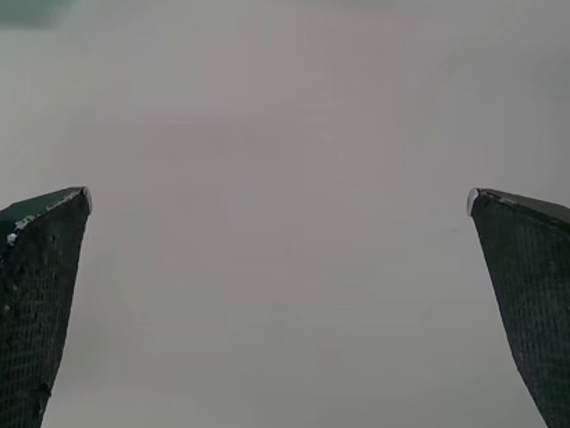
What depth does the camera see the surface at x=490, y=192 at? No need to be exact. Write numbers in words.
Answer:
one hundred three millimetres
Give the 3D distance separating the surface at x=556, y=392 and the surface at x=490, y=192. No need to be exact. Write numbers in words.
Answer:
thirty-six millimetres
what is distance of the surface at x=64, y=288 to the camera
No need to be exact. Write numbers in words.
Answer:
eighty-six millimetres
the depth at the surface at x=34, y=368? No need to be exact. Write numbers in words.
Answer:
seventy-two millimetres
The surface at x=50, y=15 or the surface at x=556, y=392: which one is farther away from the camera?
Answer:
the surface at x=50, y=15
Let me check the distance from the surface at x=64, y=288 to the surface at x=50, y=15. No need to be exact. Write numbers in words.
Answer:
two hundred thirty-one millimetres
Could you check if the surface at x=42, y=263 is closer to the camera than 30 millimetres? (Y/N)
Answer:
N
